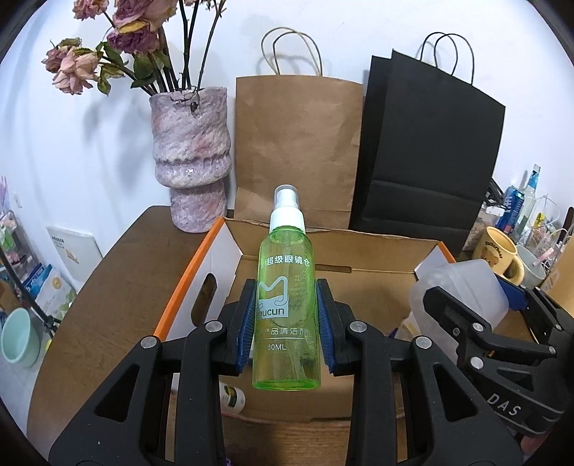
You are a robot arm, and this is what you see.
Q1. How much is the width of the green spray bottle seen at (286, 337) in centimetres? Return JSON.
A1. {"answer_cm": 2.7}

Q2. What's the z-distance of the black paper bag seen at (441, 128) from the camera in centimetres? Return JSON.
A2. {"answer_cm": 24.2}

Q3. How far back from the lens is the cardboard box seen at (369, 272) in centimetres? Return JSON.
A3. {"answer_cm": 31.2}

